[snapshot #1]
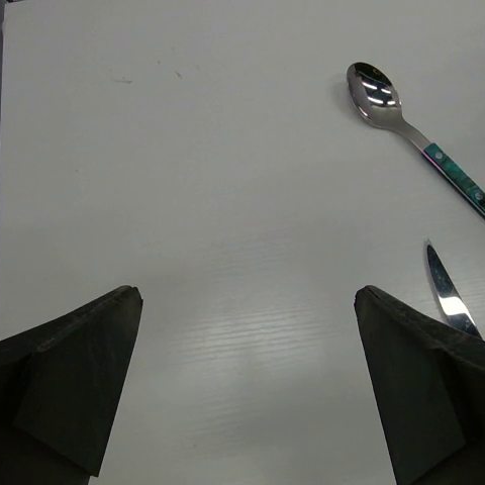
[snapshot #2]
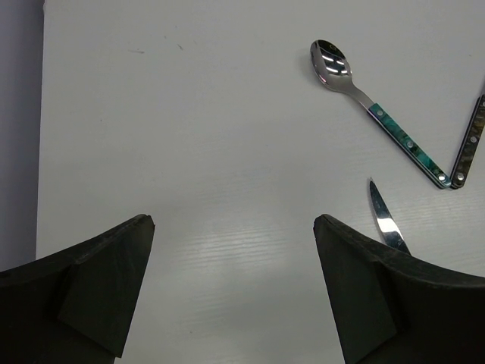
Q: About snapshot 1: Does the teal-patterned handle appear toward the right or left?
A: right
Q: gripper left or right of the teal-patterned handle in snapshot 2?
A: left
